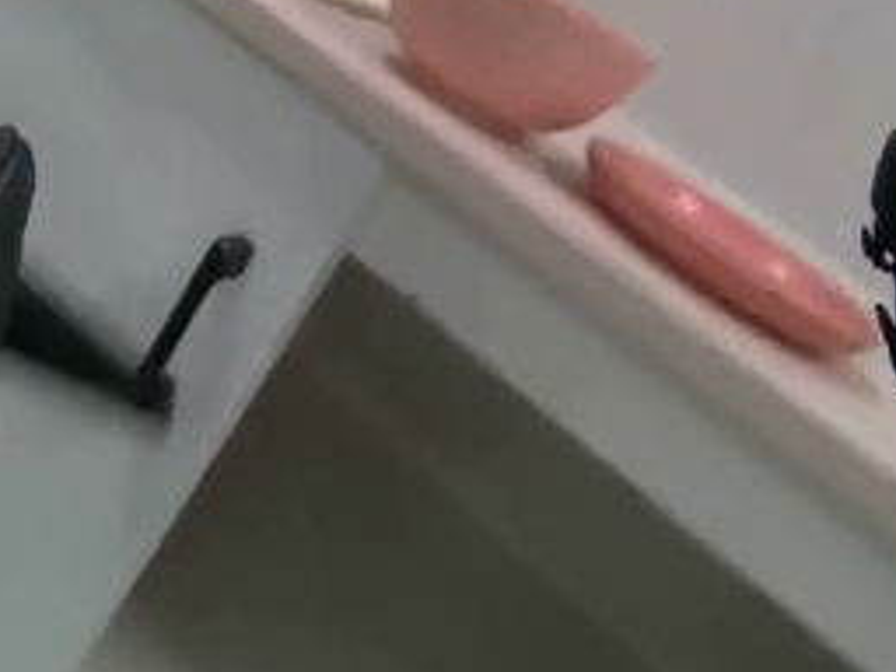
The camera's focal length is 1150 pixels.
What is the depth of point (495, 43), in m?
0.523
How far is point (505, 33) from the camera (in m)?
0.518
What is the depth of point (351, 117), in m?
0.497
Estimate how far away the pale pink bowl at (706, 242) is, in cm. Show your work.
Actual size: about 14.2 cm
Edges: (589, 164), (863, 347)
Apparent size = sqrt((863 - 589)^2 + (347 - 164)^2) = 329 px
Distance = focal length * actual size / apparent size = 1150 * 14.2 / 329 = 49.6 cm
